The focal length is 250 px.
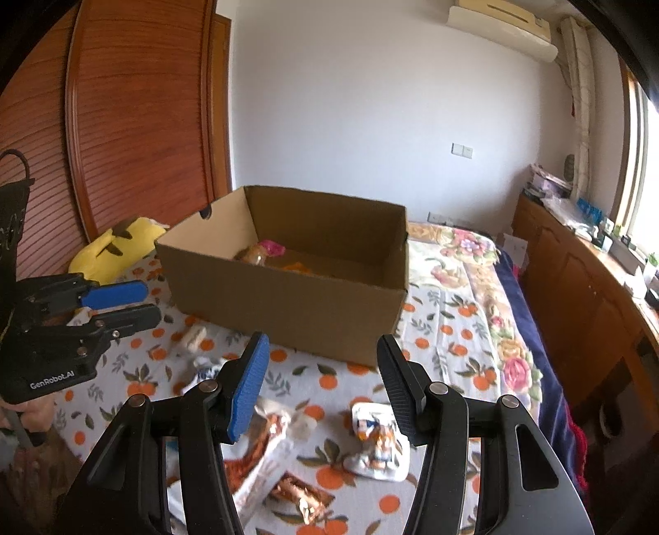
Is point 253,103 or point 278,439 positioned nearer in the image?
point 278,439

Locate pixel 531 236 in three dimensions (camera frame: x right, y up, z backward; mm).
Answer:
(1503, 265, -1352)

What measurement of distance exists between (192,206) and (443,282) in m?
1.147

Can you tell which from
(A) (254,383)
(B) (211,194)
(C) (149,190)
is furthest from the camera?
(B) (211,194)

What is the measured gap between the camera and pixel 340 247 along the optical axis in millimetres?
463

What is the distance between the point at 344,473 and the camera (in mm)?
180

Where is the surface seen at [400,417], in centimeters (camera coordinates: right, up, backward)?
(2.7, -5.0, -7.4)

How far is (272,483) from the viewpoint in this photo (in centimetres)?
16.2

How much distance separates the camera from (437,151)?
1610mm

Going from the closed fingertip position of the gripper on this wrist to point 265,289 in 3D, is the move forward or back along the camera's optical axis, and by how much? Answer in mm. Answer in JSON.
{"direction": "forward", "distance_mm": 121}

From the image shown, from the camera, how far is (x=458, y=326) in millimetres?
339

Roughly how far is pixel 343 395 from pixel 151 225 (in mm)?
695

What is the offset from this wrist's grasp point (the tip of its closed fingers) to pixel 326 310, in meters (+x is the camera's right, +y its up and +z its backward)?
(0.003, 0.000, -0.116)

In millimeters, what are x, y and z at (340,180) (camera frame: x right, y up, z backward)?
(149, 752, -1960)

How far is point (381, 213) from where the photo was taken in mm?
406

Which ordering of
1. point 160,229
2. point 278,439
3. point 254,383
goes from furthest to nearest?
point 160,229
point 278,439
point 254,383

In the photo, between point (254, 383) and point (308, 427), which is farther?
point (308, 427)

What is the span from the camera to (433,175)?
1725mm

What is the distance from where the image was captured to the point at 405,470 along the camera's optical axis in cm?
17.8

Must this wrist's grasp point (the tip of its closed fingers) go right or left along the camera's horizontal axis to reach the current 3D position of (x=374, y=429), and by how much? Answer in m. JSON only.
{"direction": "right", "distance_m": 0.049}

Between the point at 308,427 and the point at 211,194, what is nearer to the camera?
the point at 308,427

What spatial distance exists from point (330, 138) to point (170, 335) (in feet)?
6.197

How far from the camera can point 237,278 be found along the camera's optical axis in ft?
0.831

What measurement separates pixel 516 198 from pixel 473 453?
215.0 cm

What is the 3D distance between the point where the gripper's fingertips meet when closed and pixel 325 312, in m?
0.118

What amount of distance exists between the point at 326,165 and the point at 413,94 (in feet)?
2.979

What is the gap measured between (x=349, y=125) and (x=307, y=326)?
1.858m
